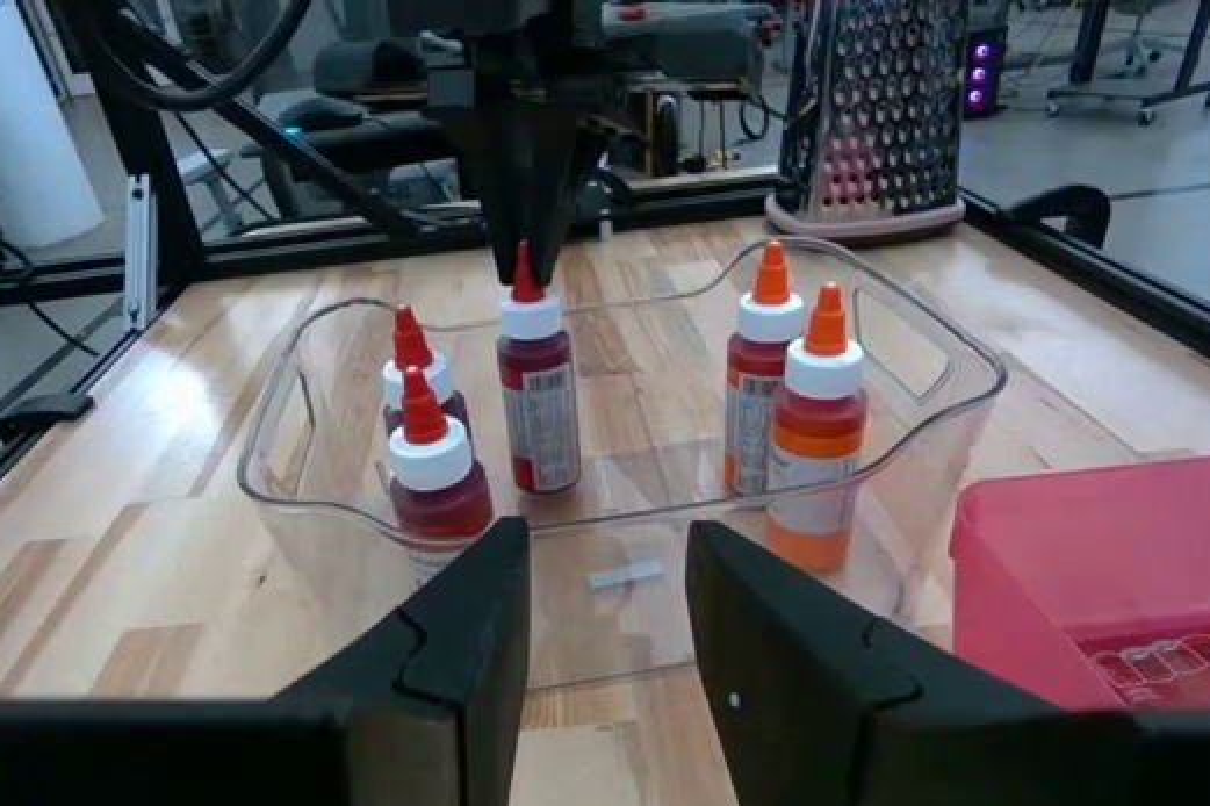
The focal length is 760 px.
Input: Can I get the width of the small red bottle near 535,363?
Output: 3.3cm.
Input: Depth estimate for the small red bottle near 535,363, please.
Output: 33.9cm.
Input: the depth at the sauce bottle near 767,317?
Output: 29.8cm.
